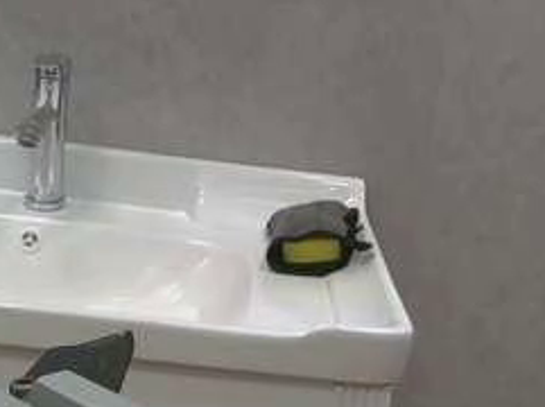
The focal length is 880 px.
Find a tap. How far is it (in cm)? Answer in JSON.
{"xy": [44, 127], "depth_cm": 90.6}
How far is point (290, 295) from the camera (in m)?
0.774
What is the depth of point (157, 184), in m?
0.977
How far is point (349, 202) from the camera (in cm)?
97.6
